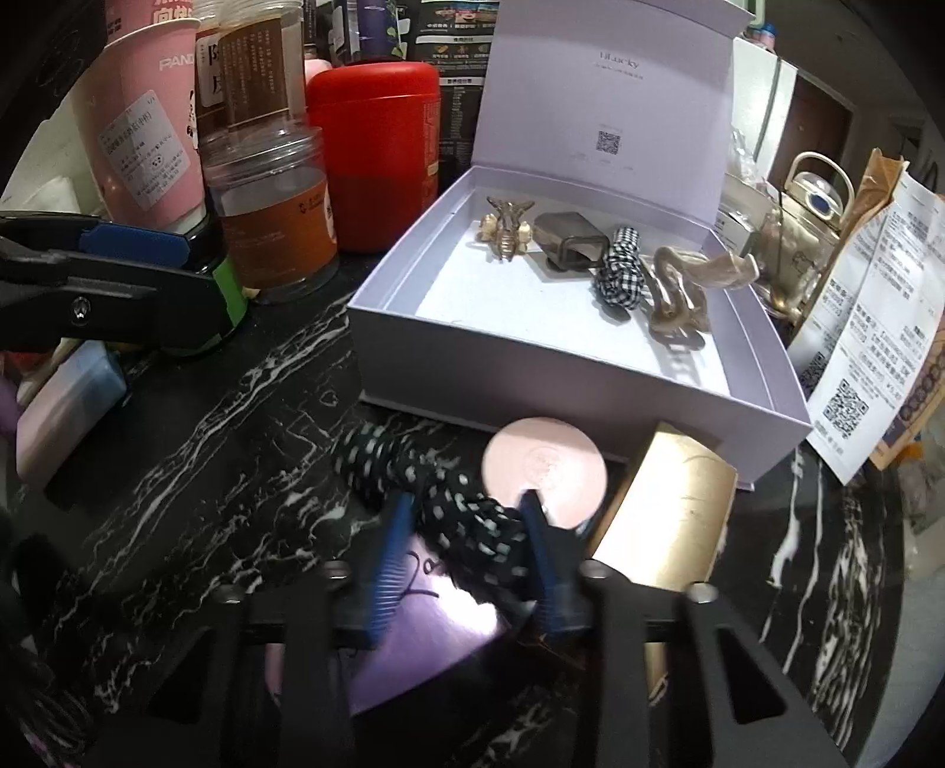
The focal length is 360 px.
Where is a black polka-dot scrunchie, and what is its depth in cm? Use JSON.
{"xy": [480, 537], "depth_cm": 10.8}
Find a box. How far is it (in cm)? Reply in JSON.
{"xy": [464, 337], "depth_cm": 13.4}
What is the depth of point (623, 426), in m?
0.146
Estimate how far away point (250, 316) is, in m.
0.219
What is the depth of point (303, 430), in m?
0.169
